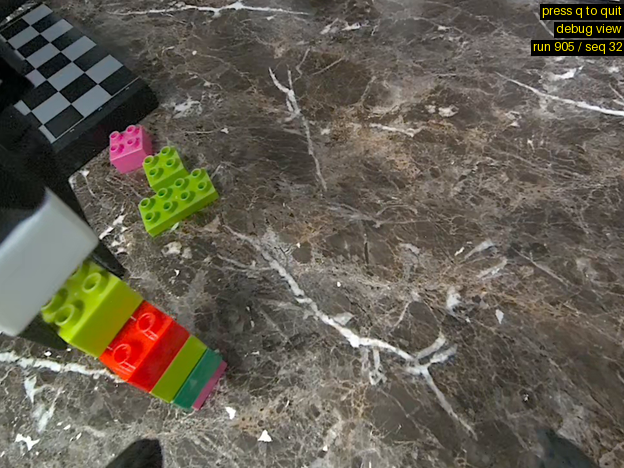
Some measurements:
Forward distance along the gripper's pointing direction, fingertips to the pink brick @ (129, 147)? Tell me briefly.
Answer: Roughly 12.5 inches ahead of the tips.
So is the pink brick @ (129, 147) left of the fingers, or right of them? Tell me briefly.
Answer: Confirmed: left.
